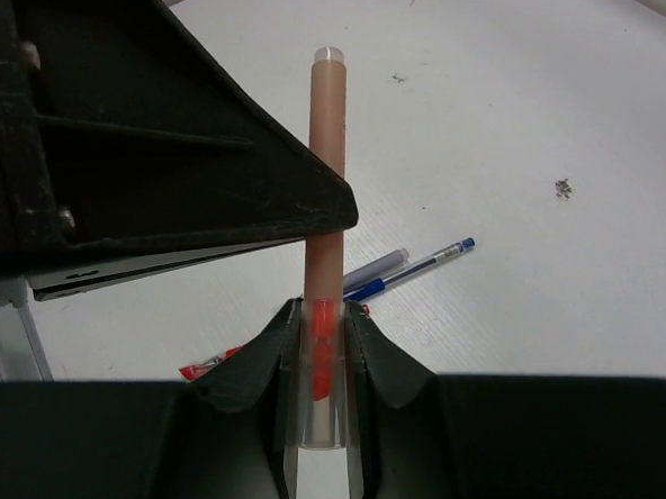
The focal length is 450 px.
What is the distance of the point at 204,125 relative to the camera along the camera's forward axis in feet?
0.323

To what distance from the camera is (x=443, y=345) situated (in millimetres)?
328

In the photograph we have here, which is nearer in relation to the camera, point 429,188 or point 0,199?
point 0,199

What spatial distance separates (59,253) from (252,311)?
0.942 feet

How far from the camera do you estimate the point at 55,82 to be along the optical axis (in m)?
0.079

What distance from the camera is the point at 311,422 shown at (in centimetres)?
11.5

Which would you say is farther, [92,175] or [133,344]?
[133,344]

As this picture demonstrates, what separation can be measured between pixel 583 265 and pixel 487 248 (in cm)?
7.4

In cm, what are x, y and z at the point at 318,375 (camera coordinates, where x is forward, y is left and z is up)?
(11.8, 0.4, -3.4)

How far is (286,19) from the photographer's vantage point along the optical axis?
525 mm

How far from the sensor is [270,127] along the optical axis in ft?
0.359

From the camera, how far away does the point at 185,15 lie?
54.1cm

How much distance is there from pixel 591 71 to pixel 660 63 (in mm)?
70

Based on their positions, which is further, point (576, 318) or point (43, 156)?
point (576, 318)

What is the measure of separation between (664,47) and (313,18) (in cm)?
37.9

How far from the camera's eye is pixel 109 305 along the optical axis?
14.09 inches

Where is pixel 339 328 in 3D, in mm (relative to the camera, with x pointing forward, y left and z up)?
(123, -2, -22)

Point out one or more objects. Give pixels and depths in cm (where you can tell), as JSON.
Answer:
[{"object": "grey pen", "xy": [377, 269], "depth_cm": 35.6}, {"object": "blue pen", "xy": [415, 266], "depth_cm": 35.8}, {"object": "red pen", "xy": [208, 366]}]
